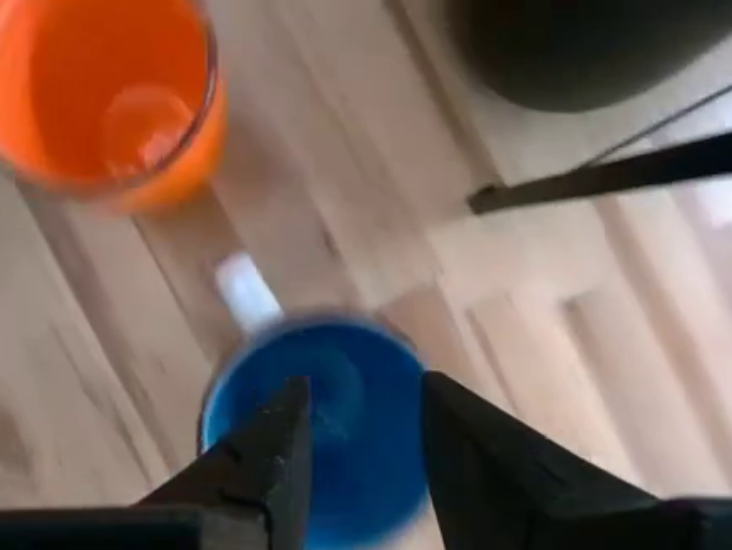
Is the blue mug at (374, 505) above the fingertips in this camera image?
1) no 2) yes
1

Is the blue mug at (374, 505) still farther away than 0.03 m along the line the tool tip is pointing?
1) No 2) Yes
2

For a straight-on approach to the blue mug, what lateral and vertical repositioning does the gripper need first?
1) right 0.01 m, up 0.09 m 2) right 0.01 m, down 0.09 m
2

